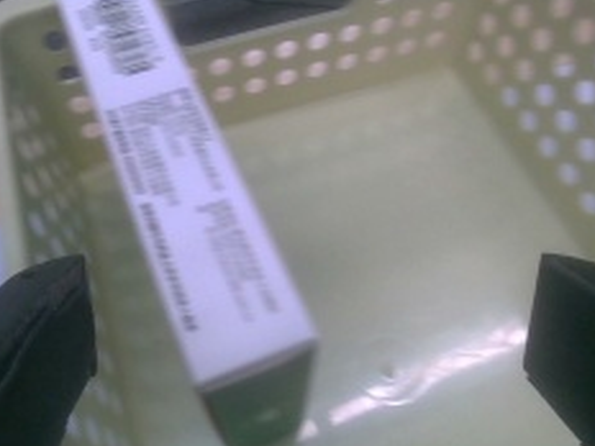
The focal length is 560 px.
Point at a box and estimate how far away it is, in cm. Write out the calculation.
Location: (193, 216)
Endpoints: (136, 227), (243, 184)
Size in pixels = sqrt((243 - 136)^2 + (227 - 184)^2) = 115 px
Actual size ≈ 2.8 cm
Distance from the camera = focal length * actual size / size in pixels = 560 * 2.8 / 115 = 13.6 cm
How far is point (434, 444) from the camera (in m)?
0.195
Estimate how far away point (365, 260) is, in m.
0.230
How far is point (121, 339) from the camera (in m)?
0.218
